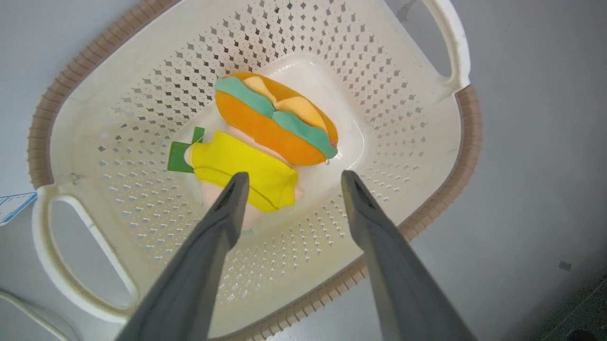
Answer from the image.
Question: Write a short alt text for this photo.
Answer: Two colourful soft items lie in a pale plastic basket below a gripper's dark fingers.

Question: If you measured from the camera, would the point at <275, 119> or pixel <178, 104> be closer?
Answer: the point at <275, 119>

Question: Between pixel <341, 71> and pixel <119, 32>, which is at greater depth?
Answer: pixel <341, 71>

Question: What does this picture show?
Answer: A dark two-fingered gripper is held over a cream-coloured plastic basket with holes and a brown rim, which holds an orange, green and peach soft toy shaped like a hot dog or sandwich and a yellow, pink and green item.

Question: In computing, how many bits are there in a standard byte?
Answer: Eight

